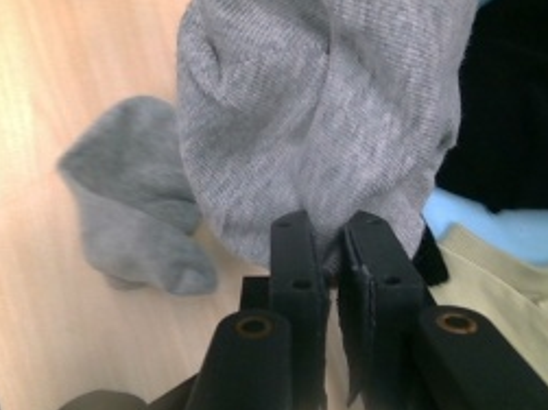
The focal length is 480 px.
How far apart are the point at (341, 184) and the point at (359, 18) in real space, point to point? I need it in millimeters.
35 mm.
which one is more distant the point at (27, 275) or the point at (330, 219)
The point at (27, 275).
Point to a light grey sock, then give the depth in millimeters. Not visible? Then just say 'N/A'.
(324, 103), 109 mm
